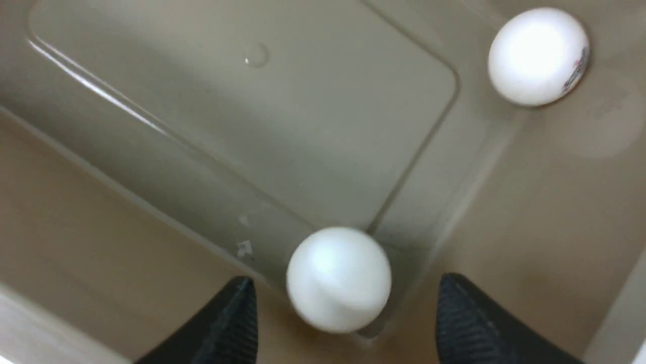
**Question:** distance camera the logo ball @ column 538, row 55
I need it in mm. Just the number.
**Answer:** 184

**Question:** Can you tell how far the plain ball @ column 338, row 279 is from the camera, in mm? Just the number.
**Answer:** 170

**Question:** Not the pixel distance, the real one: how far is the logo ball @ column 538, row 55 from the plain ball @ column 338, row 279, in mm? Just the number.
**Answer:** 119

**Question:** Find the distance between point column 125, row 83 and the camera. I need it in mm. Just the number.
**Answer:** 196

**Question:** Point column 32, row 186: less than 300 millimetres from camera?
**Answer:** Yes

**Question:** Is the distance from the camera to point column 459, row 327 greater than the distance to point column 278, row 171?
**Answer:** No

**Question:** Point column 290, row 167 vs point column 95, row 332, which is nearer the lens?
**Answer:** point column 95, row 332

